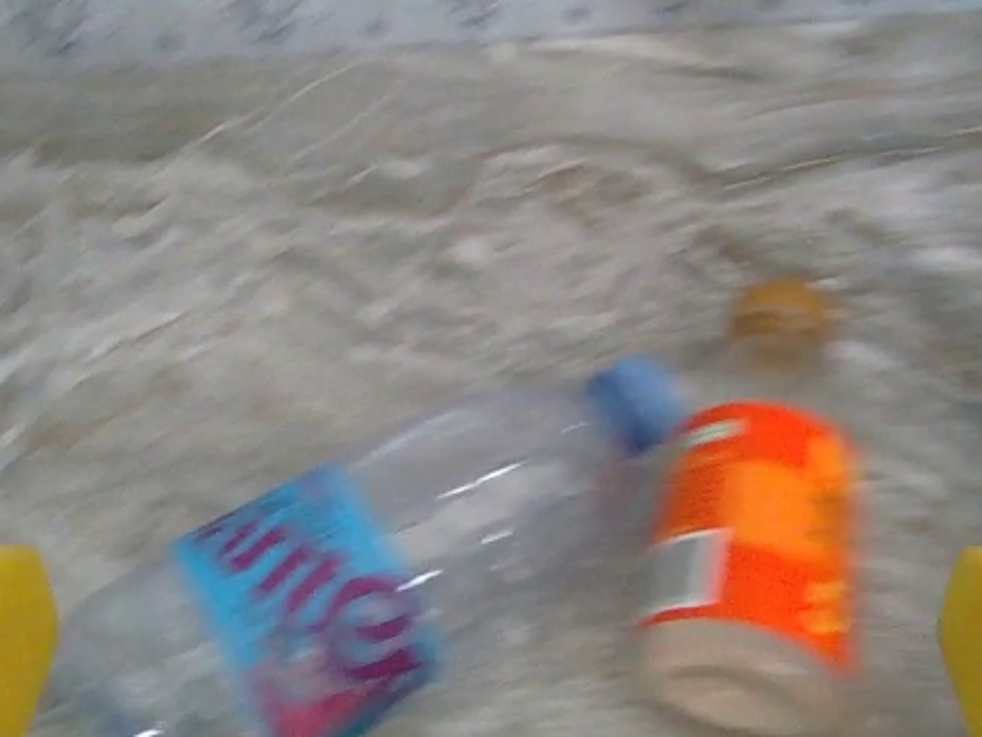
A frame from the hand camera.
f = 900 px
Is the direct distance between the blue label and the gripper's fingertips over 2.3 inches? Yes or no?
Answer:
yes
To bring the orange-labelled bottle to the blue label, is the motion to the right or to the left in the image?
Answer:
left
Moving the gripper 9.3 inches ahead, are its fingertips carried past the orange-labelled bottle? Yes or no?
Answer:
yes
